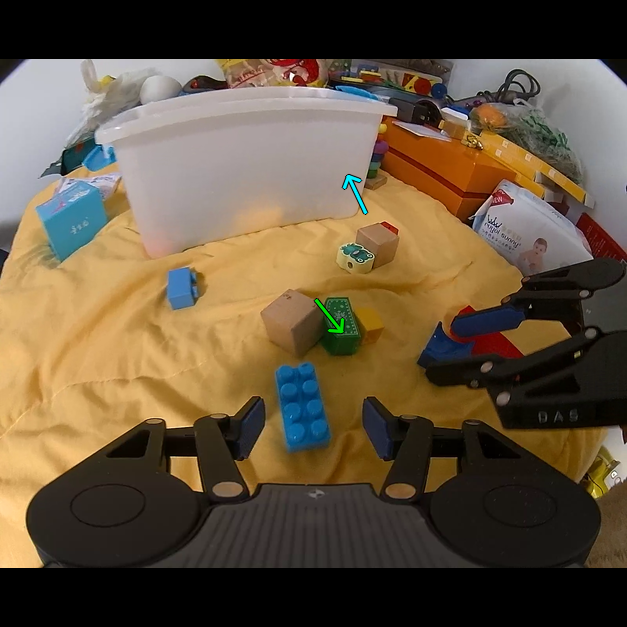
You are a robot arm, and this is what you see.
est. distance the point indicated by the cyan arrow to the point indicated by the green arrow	0.188 meters
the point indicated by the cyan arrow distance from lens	0.275 meters
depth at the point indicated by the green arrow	0.191 meters
